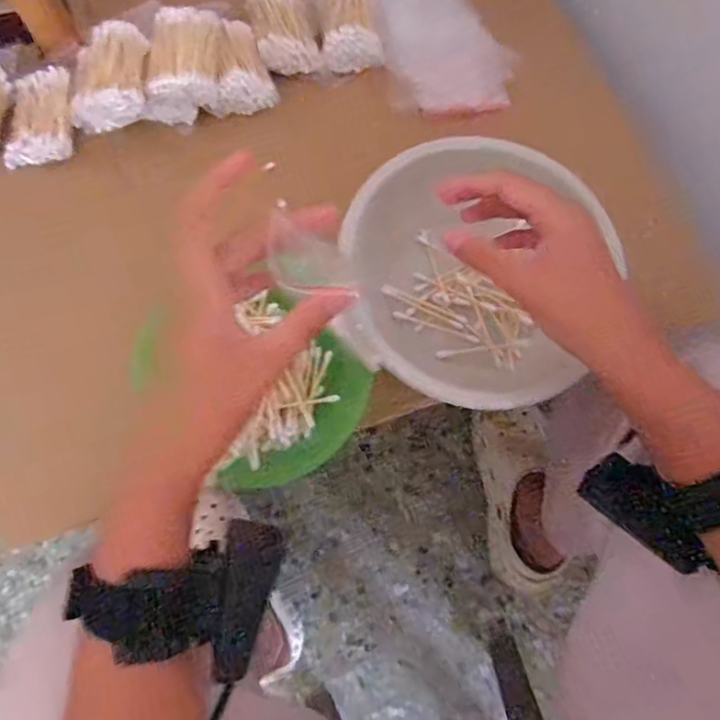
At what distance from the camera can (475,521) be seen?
0.829m

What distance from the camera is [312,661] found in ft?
2.601

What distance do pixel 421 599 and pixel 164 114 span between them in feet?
2.263

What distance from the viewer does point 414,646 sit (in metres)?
0.811

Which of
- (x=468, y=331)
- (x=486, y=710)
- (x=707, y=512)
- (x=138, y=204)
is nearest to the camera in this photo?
(x=707, y=512)

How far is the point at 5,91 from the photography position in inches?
18.59

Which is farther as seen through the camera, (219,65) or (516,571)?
(516,571)

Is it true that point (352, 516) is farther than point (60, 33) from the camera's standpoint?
Yes

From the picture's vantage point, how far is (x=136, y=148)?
0.487 metres

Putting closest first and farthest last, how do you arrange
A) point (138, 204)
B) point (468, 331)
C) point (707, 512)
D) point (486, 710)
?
point (707, 512)
point (468, 331)
point (138, 204)
point (486, 710)

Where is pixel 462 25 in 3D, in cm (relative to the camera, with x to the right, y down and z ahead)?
(9.5, -30.9, 50.3)

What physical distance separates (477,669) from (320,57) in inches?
29.87

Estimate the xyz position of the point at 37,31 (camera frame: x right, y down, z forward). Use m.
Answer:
(-0.280, -0.284, 0.464)

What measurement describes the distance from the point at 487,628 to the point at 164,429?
52.3 centimetres

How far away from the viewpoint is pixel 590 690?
1.458 feet

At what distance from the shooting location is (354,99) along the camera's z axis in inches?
20.01

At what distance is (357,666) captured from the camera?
80.0 centimetres

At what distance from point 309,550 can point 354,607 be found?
96mm

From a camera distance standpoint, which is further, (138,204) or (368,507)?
(368,507)

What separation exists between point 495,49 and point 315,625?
2.398 ft

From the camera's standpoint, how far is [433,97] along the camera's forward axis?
1.668 ft

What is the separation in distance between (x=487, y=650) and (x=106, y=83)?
2.584 ft

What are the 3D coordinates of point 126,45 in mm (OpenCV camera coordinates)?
(-184, -248, 425)
